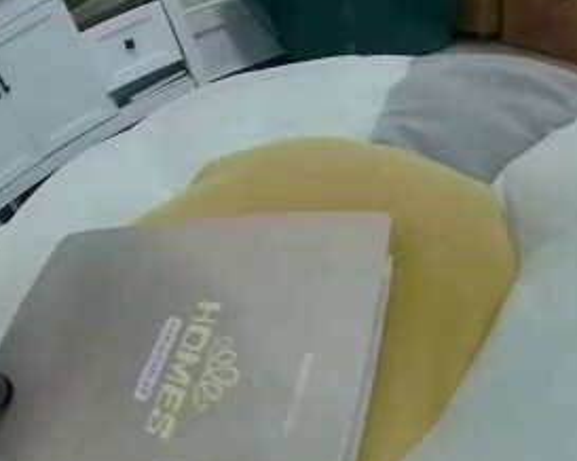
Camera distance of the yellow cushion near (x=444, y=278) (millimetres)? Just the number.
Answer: 158
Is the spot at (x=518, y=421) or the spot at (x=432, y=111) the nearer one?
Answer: spot at (x=518, y=421)
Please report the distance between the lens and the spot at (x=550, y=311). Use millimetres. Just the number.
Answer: 121
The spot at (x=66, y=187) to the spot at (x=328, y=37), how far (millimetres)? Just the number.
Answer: 1200
